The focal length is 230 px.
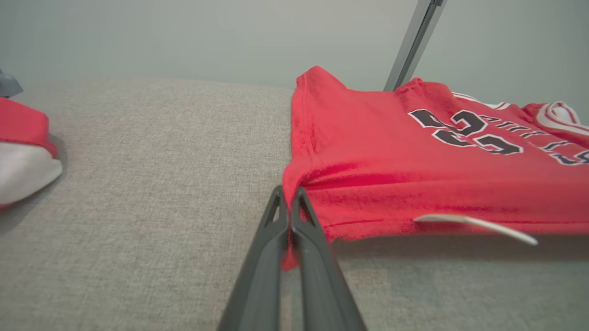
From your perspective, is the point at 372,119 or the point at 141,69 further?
the point at 141,69

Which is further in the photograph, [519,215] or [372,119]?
[372,119]

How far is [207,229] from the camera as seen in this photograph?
0.413 feet

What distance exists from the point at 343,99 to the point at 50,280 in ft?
0.911

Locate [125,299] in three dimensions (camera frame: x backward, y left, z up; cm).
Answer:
(-9.7, 7.6, -5.6)

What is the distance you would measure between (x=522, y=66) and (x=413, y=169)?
2.381ft

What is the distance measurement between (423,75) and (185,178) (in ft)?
2.149

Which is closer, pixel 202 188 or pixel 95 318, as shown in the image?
pixel 95 318

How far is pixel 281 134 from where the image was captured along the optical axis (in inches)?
7.98

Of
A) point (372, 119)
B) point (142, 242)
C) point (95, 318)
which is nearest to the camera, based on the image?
point (95, 318)

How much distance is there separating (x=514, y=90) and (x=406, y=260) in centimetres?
80.4

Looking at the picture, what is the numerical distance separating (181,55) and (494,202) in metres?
0.617

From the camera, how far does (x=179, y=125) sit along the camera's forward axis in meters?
0.198

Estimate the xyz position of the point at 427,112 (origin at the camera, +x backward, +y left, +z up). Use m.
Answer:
(-0.272, -0.162, 0.076)

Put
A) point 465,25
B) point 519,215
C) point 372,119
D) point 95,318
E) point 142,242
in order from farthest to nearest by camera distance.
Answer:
point 465,25 > point 372,119 > point 519,215 > point 142,242 > point 95,318

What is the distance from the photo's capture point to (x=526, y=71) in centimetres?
57.8

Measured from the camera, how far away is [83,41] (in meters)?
0.476

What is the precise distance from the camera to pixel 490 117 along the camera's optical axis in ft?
0.908

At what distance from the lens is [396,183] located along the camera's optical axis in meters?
0.144

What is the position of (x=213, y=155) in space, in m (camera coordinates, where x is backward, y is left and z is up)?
(-0.171, 0.062, 0.015)

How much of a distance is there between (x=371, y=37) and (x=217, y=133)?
49.0 centimetres

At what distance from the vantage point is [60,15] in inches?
17.23

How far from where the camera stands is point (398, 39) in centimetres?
51.9
